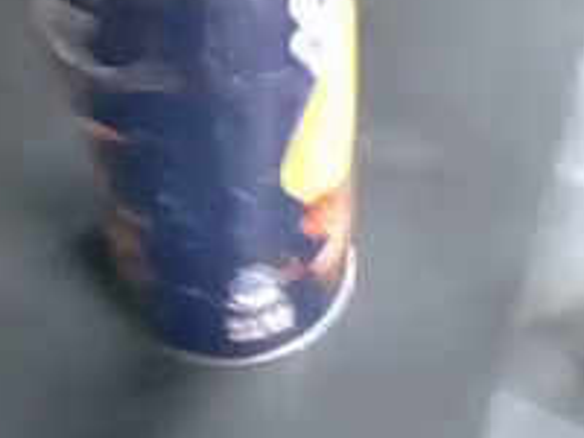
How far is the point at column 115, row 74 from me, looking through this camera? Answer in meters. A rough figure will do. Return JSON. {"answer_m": 0.16}
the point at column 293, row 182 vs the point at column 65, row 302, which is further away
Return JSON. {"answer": "point at column 65, row 302"}
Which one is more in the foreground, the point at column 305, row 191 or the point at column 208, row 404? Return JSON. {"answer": "point at column 305, row 191"}
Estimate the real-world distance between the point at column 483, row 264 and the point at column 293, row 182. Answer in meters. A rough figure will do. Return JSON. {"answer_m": 0.10}
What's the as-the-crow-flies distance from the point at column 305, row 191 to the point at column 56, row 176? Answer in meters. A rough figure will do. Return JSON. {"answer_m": 0.11}
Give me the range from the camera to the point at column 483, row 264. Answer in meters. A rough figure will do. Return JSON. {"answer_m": 0.27}
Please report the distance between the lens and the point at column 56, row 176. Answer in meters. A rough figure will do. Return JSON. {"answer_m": 0.28}
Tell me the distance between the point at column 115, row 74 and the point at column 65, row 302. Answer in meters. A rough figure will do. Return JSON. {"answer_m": 0.12}
